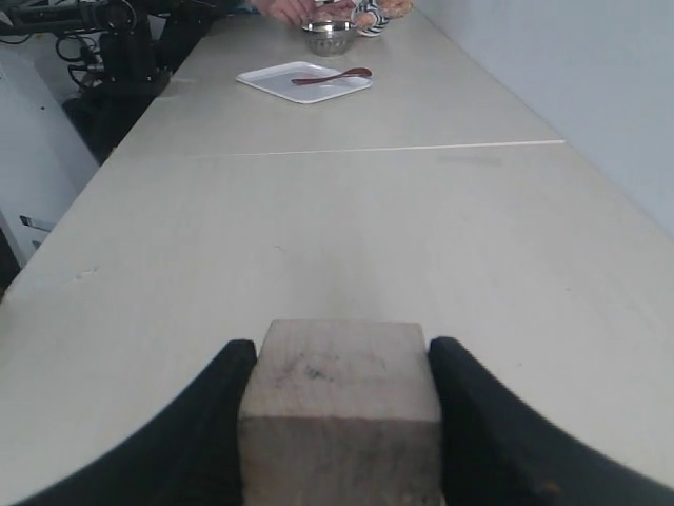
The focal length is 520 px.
From this vantage point, how far off is the spot at pixel column 61, row 80? Roughly is fine.

128cm.

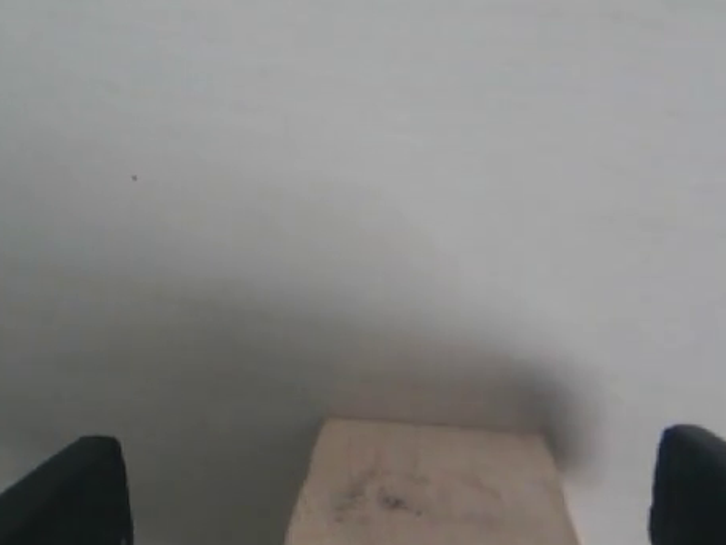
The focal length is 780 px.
From this vantage point, how far off is the spot at pixel column 517, row 255? Roughly is fine.

13cm.

